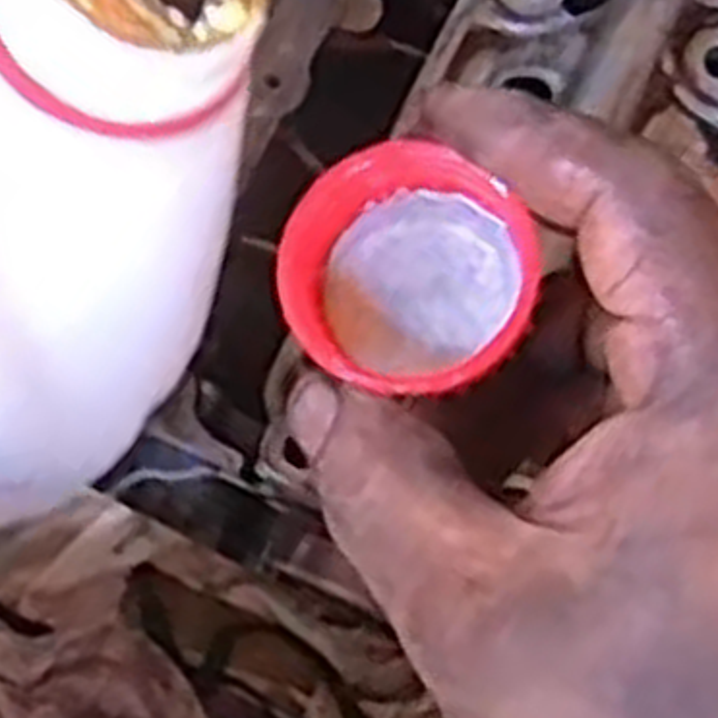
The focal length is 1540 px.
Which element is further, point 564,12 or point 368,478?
point 564,12

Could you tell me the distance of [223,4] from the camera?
0.225 metres

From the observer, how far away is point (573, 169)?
0.807 feet

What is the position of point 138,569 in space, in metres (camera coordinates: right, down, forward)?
(-0.104, 0.100, 0.744)

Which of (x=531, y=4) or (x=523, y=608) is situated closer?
(x=523, y=608)

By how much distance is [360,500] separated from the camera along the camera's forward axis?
0.251 metres

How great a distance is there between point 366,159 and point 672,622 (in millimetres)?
98

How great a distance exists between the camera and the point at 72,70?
0.221 meters

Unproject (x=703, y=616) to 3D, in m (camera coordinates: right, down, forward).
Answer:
(0.050, 0.037, 0.225)

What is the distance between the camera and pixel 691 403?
228 millimetres

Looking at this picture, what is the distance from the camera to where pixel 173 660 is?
2.366ft

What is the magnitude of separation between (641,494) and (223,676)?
1.685 ft

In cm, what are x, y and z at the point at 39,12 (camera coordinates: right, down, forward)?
(-4.5, -4.9, 21.6)

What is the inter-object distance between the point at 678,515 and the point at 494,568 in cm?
3.0

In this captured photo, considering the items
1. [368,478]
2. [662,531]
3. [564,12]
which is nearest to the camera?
[662,531]

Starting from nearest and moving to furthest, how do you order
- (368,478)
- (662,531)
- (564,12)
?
(662,531) < (368,478) < (564,12)

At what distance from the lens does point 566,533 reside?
23.7 cm

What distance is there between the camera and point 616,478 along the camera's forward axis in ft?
0.768

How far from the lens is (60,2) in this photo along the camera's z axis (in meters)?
0.215

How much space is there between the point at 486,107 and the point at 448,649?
0.293 feet

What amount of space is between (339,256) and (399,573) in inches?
2.72

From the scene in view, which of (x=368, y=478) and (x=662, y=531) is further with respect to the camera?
(x=368, y=478)

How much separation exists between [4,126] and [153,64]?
0.106 ft
